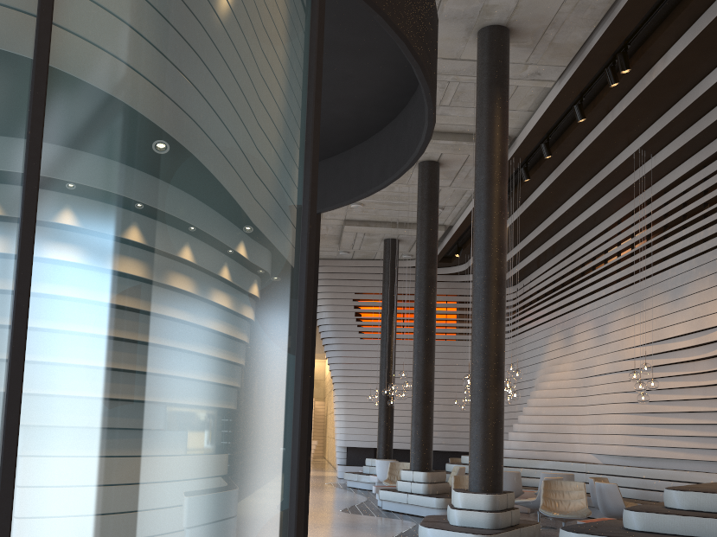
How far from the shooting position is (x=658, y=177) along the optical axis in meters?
12.2

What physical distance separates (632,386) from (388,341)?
6658 mm

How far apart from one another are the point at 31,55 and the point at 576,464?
13767 millimetres

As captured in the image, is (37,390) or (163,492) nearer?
(37,390)

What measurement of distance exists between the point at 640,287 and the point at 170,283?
12.1 m

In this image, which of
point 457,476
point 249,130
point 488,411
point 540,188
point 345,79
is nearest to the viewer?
point 249,130

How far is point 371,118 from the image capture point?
3.57m

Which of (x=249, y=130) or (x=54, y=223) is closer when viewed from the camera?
(x=54, y=223)

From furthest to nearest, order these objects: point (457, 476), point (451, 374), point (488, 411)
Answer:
point (451, 374)
point (457, 476)
point (488, 411)

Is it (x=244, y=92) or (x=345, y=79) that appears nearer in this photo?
(x=244, y=92)

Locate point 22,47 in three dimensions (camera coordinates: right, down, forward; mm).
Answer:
(-635, -415, 1478)

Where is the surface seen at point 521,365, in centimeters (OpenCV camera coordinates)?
(405, 240, 1884)

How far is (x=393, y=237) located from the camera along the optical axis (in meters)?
18.5

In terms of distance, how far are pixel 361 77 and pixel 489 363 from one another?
5.61 m

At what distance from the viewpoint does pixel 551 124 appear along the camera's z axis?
38.3ft

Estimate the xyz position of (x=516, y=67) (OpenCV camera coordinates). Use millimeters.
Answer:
(2015, -2536, 10119)

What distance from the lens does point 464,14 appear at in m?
8.94

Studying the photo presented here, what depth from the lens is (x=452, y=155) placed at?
13.2 metres

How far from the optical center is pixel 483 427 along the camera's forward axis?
8155 millimetres

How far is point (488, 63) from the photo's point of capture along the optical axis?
9053mm

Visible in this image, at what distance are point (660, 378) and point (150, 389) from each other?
464 inches

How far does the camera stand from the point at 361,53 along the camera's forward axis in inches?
118

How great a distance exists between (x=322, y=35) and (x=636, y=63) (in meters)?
8.87
